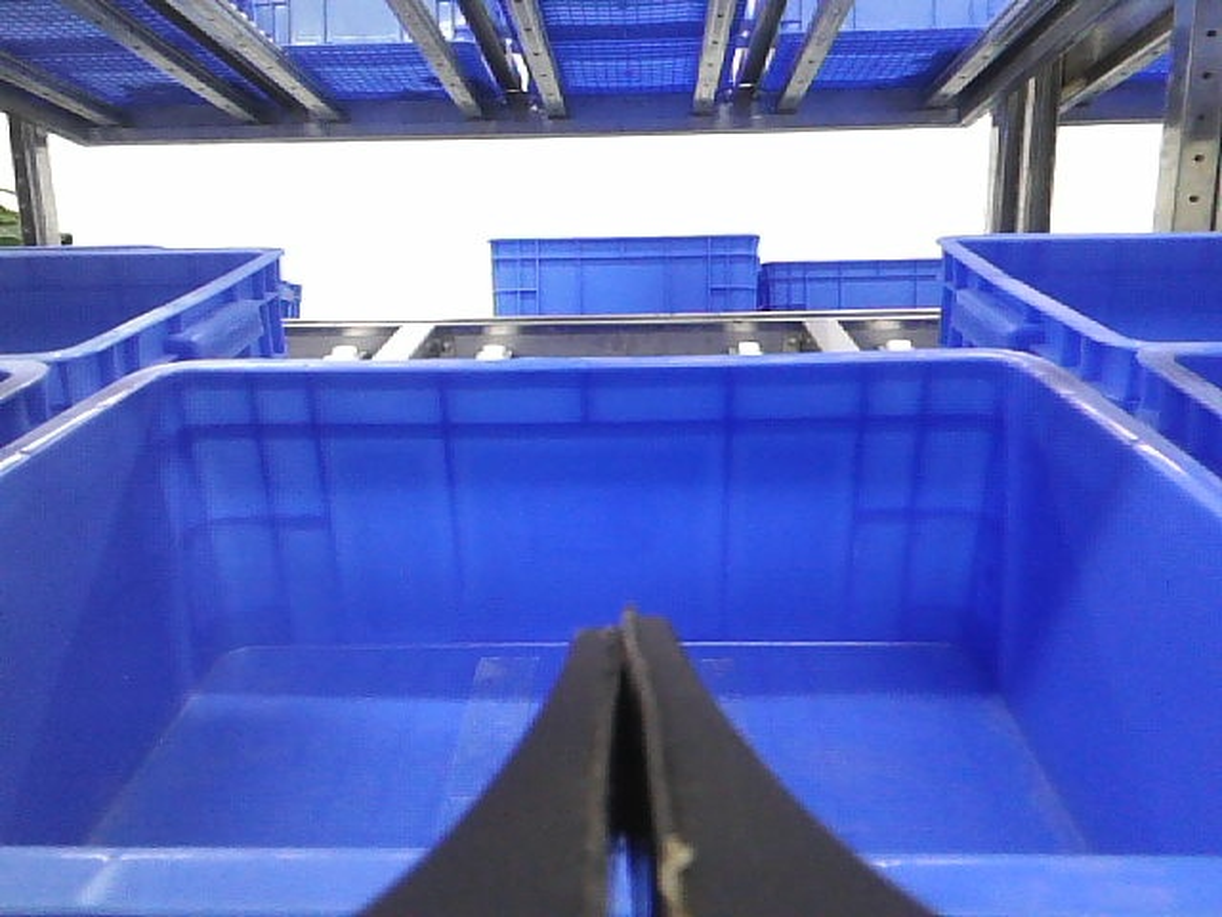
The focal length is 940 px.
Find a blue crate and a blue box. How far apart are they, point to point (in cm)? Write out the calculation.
Blue crate: pixel (659, 276), depth: about 151.9 cm
Blue box: pixel (791, 285), depth: about 185.9 cm
Gap across the image: about 28.3 cm
Depth gap = 185.9 - 151.9 = 34.0 cm
Straight-line distance = sqrt(gap across the image^2 + depth gap^2) = sqrt(28.3^2 + 34.0^2) = 44.2 cm
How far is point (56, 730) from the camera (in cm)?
36.7
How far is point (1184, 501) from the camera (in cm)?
30.9
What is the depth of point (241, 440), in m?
0.470
